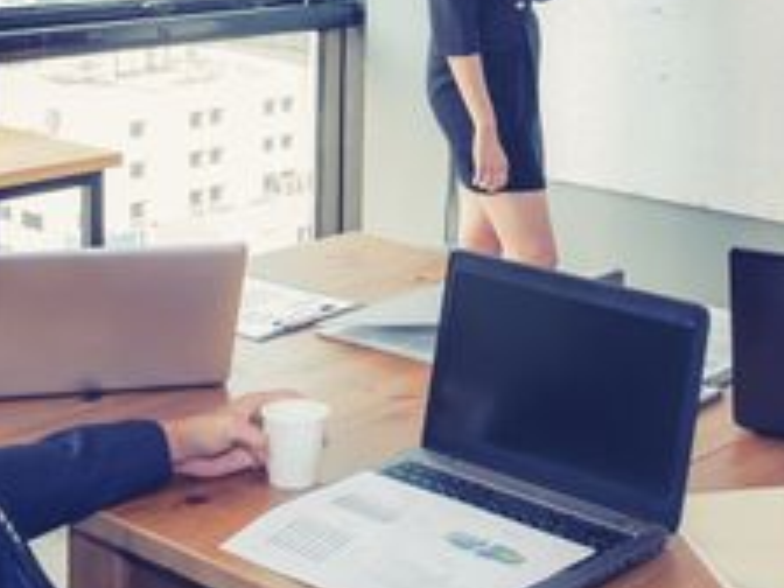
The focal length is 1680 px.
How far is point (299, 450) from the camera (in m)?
1.693
